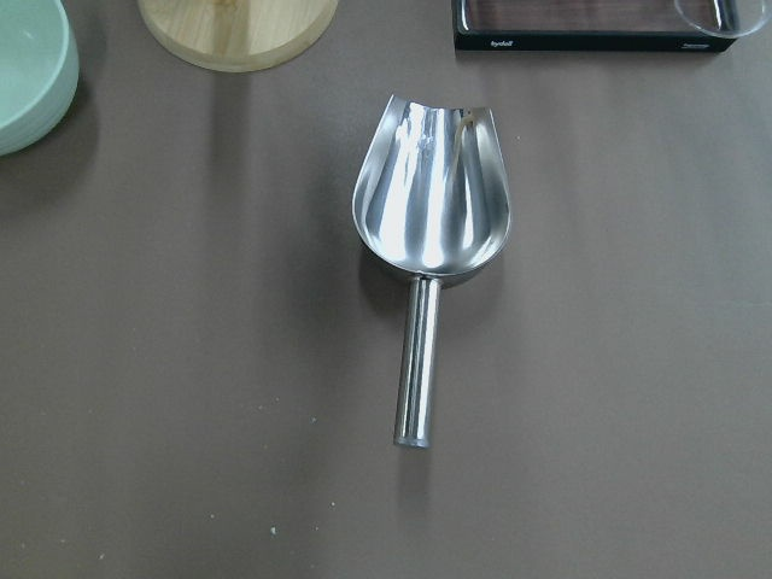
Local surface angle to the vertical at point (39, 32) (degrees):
35
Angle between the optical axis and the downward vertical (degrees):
15
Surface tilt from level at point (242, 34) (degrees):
1
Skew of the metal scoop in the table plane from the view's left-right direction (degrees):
88
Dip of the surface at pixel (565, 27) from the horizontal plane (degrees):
3
